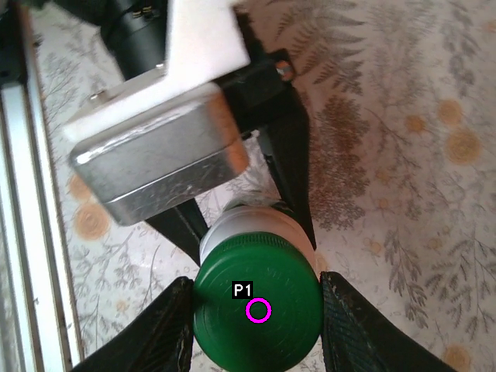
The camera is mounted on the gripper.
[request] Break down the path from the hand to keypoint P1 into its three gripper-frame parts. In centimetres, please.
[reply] 0.1 cm right / 0.1 cm down / 0.7 cm back.
